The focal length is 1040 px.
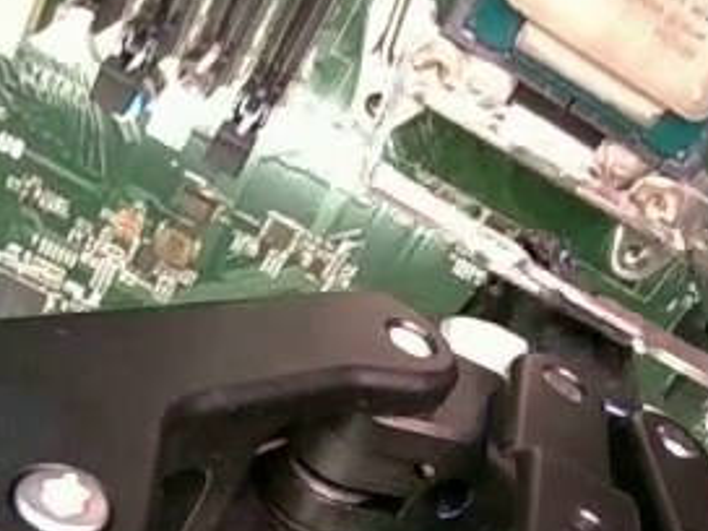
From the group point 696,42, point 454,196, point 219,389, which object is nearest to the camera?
point 219,389

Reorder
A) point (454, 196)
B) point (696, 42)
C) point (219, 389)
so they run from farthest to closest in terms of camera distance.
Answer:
1. point (454, 196)
2. point (696, 42)
3. point (219, 389)

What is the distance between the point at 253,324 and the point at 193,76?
8.7cm

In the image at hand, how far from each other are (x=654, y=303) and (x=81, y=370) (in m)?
0.141

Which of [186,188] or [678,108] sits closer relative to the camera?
[678,108]

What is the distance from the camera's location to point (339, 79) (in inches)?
7.53

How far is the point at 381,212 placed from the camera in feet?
0.661

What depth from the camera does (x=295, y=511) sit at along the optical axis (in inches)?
4.31

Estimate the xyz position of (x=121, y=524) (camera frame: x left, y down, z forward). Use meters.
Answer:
(0.016, 0.018, 0.073)

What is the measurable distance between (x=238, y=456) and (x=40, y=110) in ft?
0.397

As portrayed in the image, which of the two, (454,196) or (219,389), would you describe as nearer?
(219,389)

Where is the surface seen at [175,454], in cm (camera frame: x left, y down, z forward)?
(1.5, 1.6, 8.9)

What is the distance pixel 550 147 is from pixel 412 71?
2.8 centimetres

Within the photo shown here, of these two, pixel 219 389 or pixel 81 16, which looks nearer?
pixel 219 389

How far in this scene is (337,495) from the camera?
110mm

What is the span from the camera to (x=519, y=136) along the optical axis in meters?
0.187

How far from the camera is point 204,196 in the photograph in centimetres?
20.4

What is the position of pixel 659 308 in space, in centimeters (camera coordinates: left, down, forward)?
(-6.1, 0.8, 20.2)

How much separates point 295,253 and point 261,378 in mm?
111

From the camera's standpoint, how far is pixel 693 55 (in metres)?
0.174

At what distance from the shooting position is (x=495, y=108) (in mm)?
185

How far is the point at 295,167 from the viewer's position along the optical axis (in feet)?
0.657

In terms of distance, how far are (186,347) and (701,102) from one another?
0.378 feet
